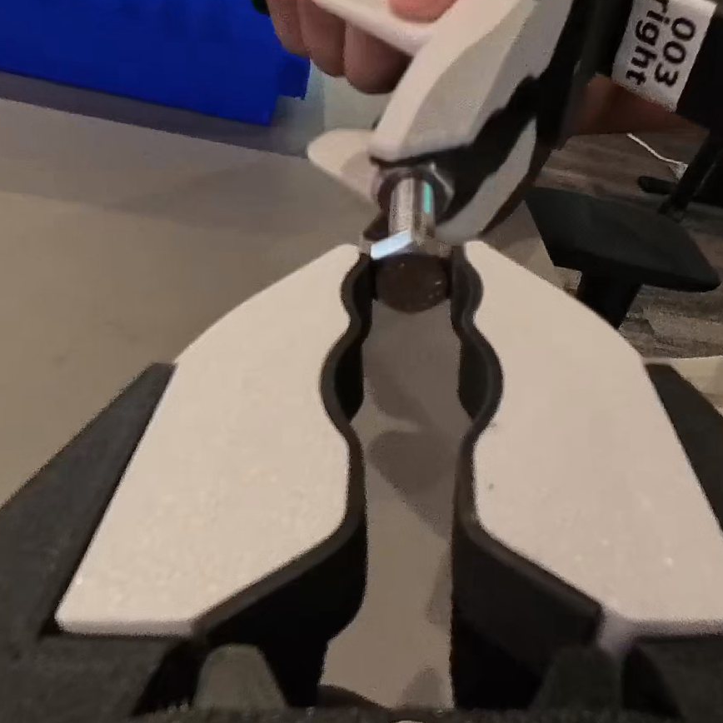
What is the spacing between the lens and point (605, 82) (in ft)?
1.247

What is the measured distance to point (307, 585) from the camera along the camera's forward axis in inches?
2.80

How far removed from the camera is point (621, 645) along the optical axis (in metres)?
0.063

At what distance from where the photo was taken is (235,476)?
0.263ft

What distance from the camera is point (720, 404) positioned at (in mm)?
431

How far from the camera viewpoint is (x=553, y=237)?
1.638ft
